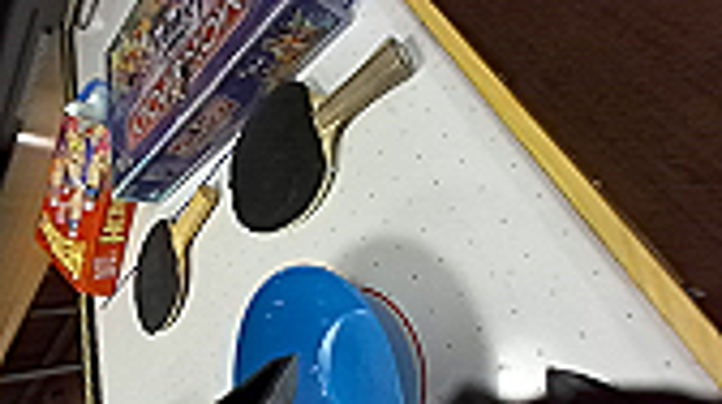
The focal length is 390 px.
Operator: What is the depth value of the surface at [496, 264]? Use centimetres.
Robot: 24.5
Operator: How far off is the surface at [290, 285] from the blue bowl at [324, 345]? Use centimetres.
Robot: 6.9
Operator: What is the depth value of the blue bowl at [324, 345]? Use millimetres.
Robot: 321
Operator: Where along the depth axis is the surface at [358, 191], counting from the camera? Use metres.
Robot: 0.326
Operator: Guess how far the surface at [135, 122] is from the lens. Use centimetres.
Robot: 49.5
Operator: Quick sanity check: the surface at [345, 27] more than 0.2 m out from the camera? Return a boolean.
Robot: True
